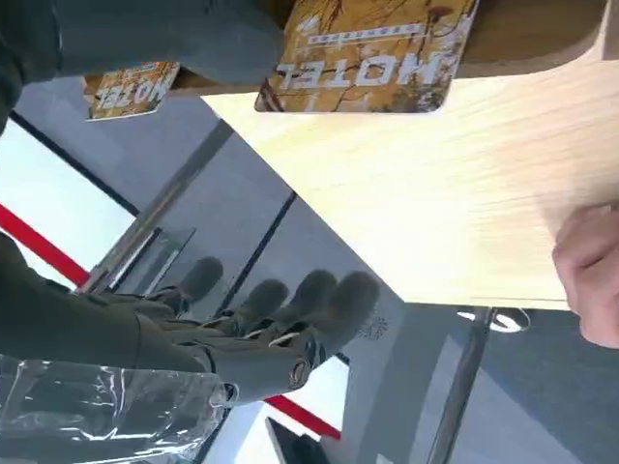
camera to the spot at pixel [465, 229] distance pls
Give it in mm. Estimated at 363 millimeters.
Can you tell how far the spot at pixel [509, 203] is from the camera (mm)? 314 millimeters.
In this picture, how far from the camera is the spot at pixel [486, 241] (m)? The depth is 0.364 meters.
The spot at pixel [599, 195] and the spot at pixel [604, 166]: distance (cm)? Somewhere around 2.6 centimeters.
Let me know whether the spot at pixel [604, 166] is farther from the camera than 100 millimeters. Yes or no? yes
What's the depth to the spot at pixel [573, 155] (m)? Depth: 0.258 meters.
